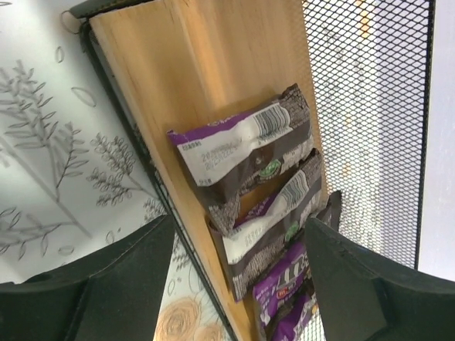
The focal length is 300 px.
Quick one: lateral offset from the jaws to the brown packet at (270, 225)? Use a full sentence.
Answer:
The TCP must translate sideways to align with the brown packet at (270, 225), by 2cm to the right.
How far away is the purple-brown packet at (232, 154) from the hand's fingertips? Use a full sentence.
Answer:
The gap from the gripper tips to the purple-brown packet at (232, 154) is around 4cm.
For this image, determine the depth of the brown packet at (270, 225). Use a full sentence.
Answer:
In this image, the depth of the brown packet at (270, 225) is roughly 20cm.
